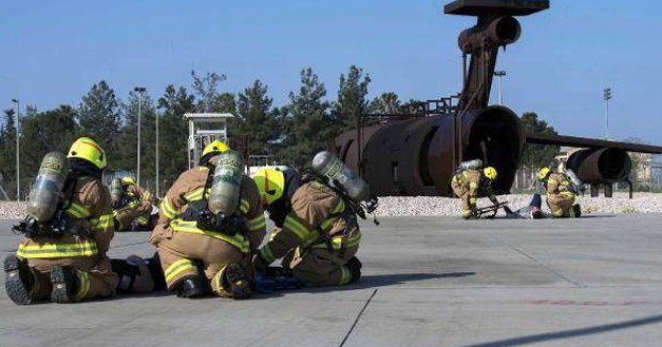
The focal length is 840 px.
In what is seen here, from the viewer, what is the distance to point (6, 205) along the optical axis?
3119cm

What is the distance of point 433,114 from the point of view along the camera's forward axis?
32.3 meters

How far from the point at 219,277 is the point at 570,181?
17.5 meters

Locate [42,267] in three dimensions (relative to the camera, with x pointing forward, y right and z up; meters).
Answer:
(7.39, -2.54, -0.83)

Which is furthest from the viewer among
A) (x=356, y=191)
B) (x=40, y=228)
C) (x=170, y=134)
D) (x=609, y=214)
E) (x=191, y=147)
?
(x=170, y=134)

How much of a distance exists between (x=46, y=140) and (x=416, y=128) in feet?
173

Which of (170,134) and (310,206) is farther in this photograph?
(170,134)

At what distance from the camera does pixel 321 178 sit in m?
8.53

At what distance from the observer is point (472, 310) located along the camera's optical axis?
273 inches

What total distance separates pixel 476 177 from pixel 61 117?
6416 centimetres

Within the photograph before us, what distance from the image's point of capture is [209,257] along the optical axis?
741 centimetres

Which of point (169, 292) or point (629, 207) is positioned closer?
point (169, 292)

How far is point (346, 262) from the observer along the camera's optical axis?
28.4 ft

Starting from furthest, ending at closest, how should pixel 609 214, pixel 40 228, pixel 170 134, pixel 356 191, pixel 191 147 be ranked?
1. pixel 170 134
2. pixel 191 147
3. pixel 609 214
4. pixel 356 191
5. pixel 40 228

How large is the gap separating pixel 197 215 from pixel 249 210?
59 cm

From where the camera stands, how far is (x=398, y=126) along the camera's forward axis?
1241 inches

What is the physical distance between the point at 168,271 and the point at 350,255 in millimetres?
1960

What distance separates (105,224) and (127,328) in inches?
65.0

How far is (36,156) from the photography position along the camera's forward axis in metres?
70.4

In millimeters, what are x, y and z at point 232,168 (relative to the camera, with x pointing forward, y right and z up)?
(7353, -860, 46)

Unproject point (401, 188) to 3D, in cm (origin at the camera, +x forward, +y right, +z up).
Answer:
(3012, 254, -53)

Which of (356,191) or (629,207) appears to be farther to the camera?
(629,207)

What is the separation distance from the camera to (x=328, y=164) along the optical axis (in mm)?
8500
